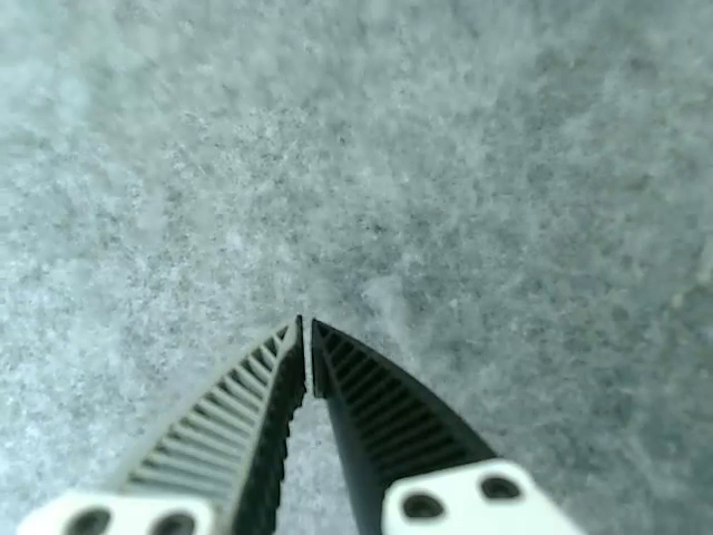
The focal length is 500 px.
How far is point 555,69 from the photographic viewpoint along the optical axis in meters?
0.14

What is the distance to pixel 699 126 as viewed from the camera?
0.13 meters

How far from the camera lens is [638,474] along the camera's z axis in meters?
0.14

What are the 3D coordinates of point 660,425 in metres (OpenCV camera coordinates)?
(0.082, 0.042, 0.136)

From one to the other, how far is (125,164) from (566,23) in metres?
0.14

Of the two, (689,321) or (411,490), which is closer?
(411,490)

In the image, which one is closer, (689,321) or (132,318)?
(689,321)

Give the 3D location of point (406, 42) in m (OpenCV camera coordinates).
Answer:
(0.015, -0.066, 0.146)

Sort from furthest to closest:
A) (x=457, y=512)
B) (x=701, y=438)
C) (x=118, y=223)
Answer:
1. (x=118, y=223)
2. (x=701, y=438)
3. (x=457, y=512)

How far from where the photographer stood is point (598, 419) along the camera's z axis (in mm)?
138

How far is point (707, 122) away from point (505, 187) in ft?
0.18

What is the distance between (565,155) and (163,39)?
0.13m

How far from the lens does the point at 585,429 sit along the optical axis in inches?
5.46

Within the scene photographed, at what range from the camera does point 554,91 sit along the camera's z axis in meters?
0.14

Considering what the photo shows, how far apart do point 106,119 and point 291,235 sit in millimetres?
71

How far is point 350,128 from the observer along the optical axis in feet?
0.49

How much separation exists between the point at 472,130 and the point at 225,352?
9.9cm

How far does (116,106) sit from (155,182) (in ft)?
0.09

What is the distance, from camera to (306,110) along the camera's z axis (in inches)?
5.93

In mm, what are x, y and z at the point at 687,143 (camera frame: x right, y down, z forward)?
(89, -34, 135)

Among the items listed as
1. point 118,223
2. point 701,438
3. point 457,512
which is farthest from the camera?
point 118,223

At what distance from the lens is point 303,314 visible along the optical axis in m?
0.15

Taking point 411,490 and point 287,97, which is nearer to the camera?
point 411,490
